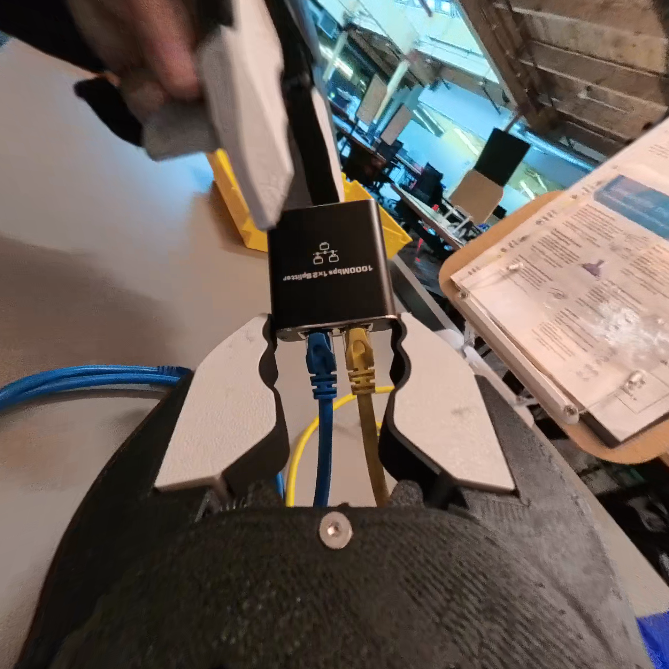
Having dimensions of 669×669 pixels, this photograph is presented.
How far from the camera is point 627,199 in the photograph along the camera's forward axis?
0.386 meters

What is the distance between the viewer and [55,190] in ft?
0.849

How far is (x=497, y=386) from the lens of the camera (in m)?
0.520

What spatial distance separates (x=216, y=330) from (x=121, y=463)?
201mm

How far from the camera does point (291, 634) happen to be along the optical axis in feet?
0.128

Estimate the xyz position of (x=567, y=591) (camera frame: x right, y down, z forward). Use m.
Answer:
(0.038, 0.042, 0.046)

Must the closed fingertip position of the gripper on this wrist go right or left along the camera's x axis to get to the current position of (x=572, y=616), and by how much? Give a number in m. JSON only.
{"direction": "right", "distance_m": 0.034}

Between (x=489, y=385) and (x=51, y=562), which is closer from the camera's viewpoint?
(x=489, y=385)

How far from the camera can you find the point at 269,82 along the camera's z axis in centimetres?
9.7

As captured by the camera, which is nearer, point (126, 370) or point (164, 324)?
point (126, 370)

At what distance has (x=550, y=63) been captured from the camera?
4732mm

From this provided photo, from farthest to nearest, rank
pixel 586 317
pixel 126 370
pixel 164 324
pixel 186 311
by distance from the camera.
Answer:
pixel 586 317
pixel 186 311
pixel 164 324
pixel 126 370

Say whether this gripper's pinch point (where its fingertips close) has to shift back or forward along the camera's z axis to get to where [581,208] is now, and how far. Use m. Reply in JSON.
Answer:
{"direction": "forward", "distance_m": 0.259}

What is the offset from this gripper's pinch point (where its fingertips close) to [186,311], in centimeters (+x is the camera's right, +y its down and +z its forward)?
(-13.2, -1.3, 10.5)

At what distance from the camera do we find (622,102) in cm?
456.2

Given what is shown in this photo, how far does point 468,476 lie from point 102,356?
0.221 m

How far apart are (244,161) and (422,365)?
88 millimetres

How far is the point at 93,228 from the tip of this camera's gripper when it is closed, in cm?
25.9

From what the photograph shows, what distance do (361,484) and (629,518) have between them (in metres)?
2.007

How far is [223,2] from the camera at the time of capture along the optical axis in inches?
3.20

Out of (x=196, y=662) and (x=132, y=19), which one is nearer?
(x=196, y=662)

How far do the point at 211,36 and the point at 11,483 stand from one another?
0.197m

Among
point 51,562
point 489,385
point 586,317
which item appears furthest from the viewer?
point 586,317

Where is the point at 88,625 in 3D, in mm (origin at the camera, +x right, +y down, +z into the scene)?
(-36, 42, 41)

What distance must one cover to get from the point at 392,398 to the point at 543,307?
406mm

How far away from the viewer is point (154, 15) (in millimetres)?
97

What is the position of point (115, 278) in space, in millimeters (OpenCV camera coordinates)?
(-180, -46, 231)
